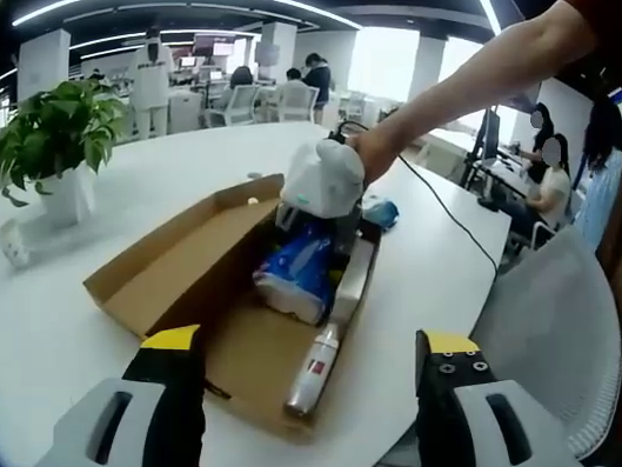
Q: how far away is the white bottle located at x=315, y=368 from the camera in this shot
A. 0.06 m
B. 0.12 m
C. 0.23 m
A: C. 0.23 m
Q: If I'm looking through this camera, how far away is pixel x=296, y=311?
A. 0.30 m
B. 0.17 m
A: A. 0.30 m
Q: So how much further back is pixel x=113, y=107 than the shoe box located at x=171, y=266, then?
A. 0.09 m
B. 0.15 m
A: A. 0.09 m
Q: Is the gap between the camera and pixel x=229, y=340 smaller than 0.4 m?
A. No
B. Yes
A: B. Yes
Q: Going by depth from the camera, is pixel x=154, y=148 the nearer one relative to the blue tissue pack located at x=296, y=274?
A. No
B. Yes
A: A. No
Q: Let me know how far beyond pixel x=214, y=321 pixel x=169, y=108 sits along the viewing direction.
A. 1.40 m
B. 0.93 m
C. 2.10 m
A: C. 2.10 m
